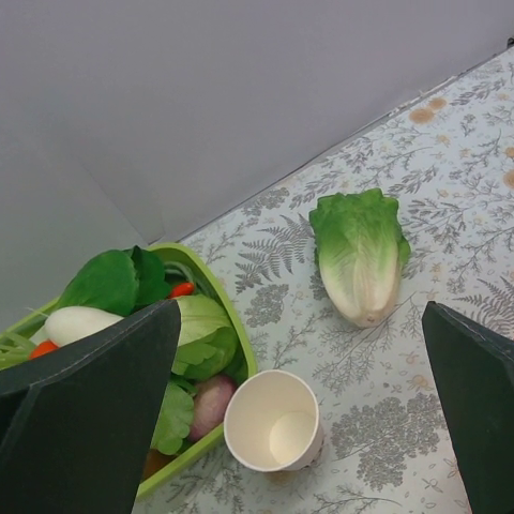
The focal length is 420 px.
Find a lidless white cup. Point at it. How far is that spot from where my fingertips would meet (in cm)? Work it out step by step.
Where the fingertips would meet: at (301, 311), depth: about 14.9 cm
Lidless white cup: at (273, 421), depth: about 44.5 cm
Forward = object depth - fingertip depth = 44.5 - 14.9 = 29.6 cm
Right of the fingertips: about -3.2 cm
Down from the fingertips: about 15.2 cm
Total distance = sqrt(forward^2 + right^2 + down^2) = sqrt(29.6^2 + (-3.2)^2 + 15.2^2) = 33.4 cm
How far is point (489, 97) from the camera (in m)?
0.70
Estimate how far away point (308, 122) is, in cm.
67.1
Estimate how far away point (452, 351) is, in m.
0.12
